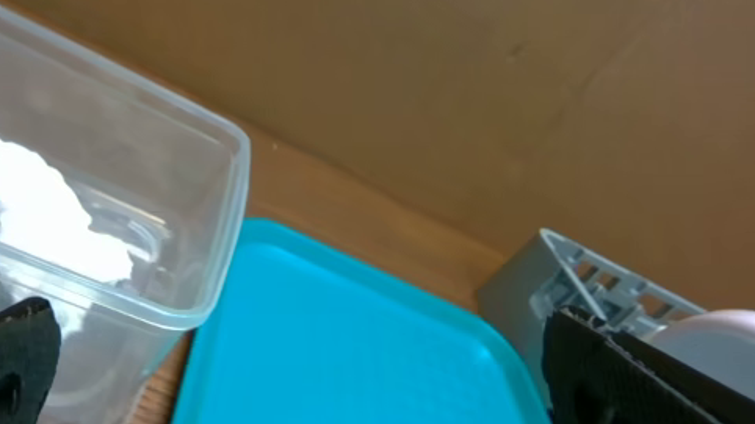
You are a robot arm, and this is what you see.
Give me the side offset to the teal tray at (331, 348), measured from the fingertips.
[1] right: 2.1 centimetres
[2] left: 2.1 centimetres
1
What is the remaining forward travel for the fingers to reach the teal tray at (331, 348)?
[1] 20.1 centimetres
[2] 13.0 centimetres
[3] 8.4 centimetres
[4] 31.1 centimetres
1
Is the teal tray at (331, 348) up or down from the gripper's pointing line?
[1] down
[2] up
1
